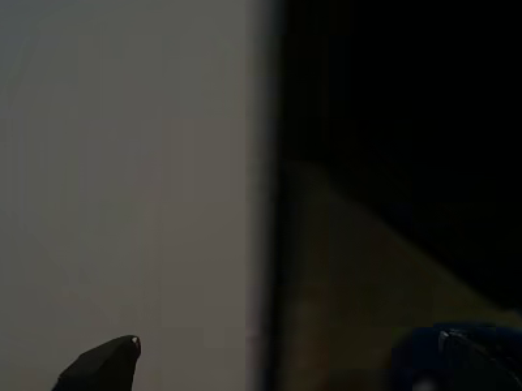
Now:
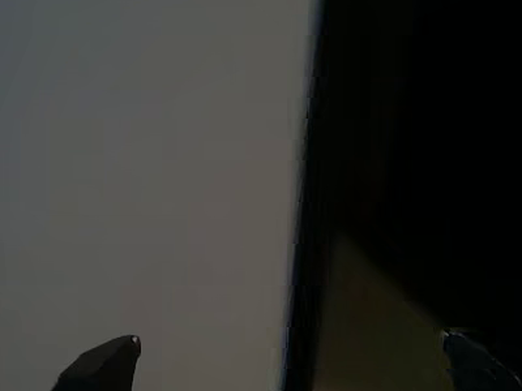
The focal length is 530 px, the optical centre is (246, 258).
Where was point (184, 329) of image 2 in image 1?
[157, 229]
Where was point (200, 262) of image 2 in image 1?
[166, 157]
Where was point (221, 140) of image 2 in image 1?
[175, 17]
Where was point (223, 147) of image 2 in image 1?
[179, 26]
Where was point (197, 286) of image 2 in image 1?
[166, 182]
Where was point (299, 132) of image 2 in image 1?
[258, 5]
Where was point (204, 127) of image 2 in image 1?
[156, 2]
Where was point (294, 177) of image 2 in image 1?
[256, 58]
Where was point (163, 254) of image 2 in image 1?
[127, 150]
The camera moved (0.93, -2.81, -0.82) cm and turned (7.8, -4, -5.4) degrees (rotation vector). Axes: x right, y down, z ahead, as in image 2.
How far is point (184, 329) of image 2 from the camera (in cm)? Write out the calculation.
In image 1: (157, 229)
Lens distortion: small
Without the rotation = (157, 229) rotated by (-7.8, 4, 5.4) degrees = (194, 295)
Shift in y = 295 − 329 = -34 px
Pixels from centre = 295 − 258 = 37 px
Depth = (focal length × move down − pixels from centre × move ahead) ÷ shift = (530 × (-2.81) − 37 × (-0.82)) ÷ (-34) = (-1489.3 − (-30.34)) ÷ (-34) = -1458.96 ÷ (-34) = 42.9 cm
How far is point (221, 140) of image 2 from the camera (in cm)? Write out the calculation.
In image 1: (175, 17)
Lens distortion: small
Without the rotation = (175, 17) rotated by (-7.8, 4, 5.4) degrees = (233, 97)
Shift in y = 97 − 140 = -43 px
Pixels from centre = 97 − 258 = -161 px
Depth = (focal length × move down − pixels from centre × move ahead) ÷ shift = (530 × (-2.81) − (-161) × (-0.82)) ÷ (-43) = (-1489.3 − 132.02) ÷ (-43) = -1621.32 ÷ (-43) = 37.7 cm
